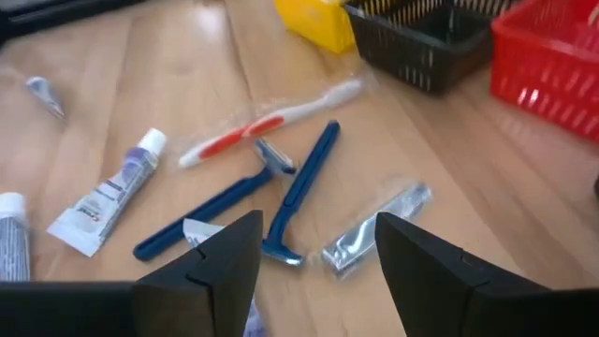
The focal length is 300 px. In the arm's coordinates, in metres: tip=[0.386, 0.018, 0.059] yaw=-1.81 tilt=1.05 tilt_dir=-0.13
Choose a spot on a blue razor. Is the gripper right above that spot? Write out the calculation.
Blue razor: at (275, 249)
Where the gripper would land: (339, 286)
Gap right in the image ≈ -0.033 m
Gap up in the image ≈ 0.019 m
Image right, in the arm's axes = (cos(yaw), sin(yaw)) = (cos(-1.81), sin(-1.81)) = (-0.237, -0.972)
Image up, in the arm's axes = (-sin(yaw), cos(yaw)) = (0.972, -0.237)
Move = gap right · image right + gap up · image up = -0.033 · (-0.237, -0.972) + 0.019 · (0.972, -0.237) = (0.026, 0.028) m
Target = tip + move = (0.386, 0.018) + (0.026, 0.028) = (0.412, 0.046) m
Distance to move = √(0.026² + 0.028²) = 0.038 m
Lined up (within 0.02 m)? 0.038 ≥ 0.02, so no
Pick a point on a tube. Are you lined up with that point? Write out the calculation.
Tube: at (81, 227)
Where the gripper would land: (339, 286)
Gap right in the image ≈ -0.170 m
Gap up in the image ≈ 0.043 m
Image right, in the arm's axes = (cos(yaw), sin(yaw)) = (cos(-1.81), sin(-1.81)) = (-0.237, -0.972)
Image up, in the arm's axes = (-sin(yaw), cos(yaw)) = (0.972, -0.237)
Move = gap right · image right + gap up · image up = -0.170 · (-0.237, -0.972) + 0.043 · (0.972, -0.237) = (0.082, 0.155) m
Target = tip + move = (0.386, 0.018) + (0.082, 0.155) = (0.468, 0.173) m
Distance to move = √(0.082² + 0.155²) = 0.175 m
Lined up (within 0.02 m)? 0.175 ≥ 0.02, so no
